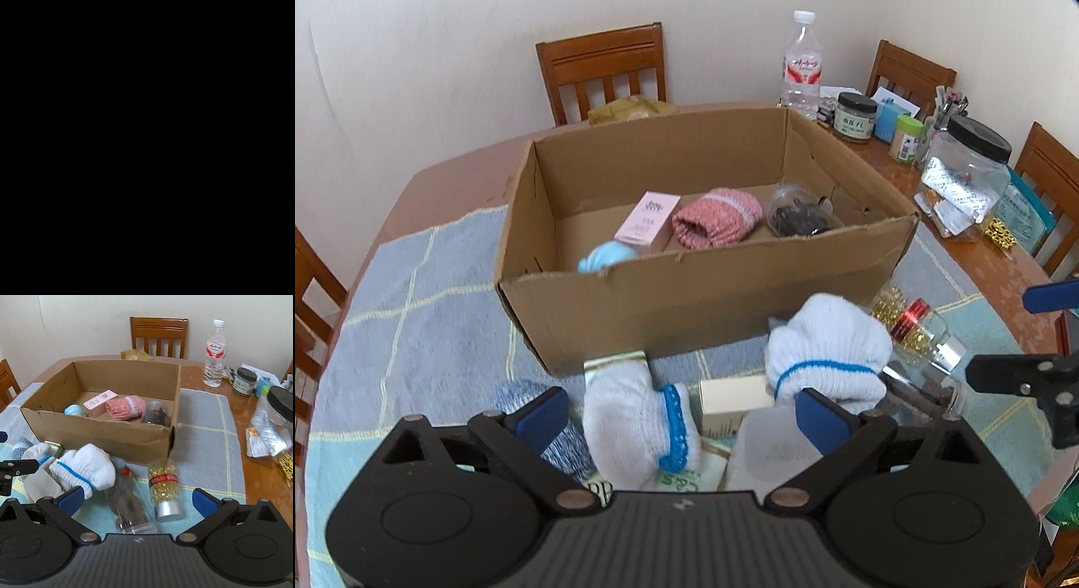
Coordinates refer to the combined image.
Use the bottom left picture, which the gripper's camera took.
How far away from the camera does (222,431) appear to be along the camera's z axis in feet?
1.140

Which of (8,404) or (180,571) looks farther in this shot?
(8,404)

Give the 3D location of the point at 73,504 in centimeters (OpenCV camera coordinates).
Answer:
(-5.0, 4.3, 10.2)

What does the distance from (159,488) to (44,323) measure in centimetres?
154.1

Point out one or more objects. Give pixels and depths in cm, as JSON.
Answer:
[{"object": "open cardboard box", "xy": [108, 435], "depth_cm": 23.6}]

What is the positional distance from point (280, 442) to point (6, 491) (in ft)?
1.402

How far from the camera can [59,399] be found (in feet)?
1.193

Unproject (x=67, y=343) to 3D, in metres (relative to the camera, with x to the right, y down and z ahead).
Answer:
(-0.628, -0.819, 1.090)

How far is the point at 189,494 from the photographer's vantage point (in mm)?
254

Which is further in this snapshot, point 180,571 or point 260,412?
point 260,412

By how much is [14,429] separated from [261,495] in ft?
1.973

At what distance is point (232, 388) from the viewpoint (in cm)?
49.0

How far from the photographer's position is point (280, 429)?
23.8cm

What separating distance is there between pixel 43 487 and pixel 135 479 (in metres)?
0.147

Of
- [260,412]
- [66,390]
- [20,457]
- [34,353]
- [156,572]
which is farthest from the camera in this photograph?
[34,353]

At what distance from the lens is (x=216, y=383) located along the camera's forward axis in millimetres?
475

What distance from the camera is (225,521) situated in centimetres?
6.7

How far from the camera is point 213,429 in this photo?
351mm
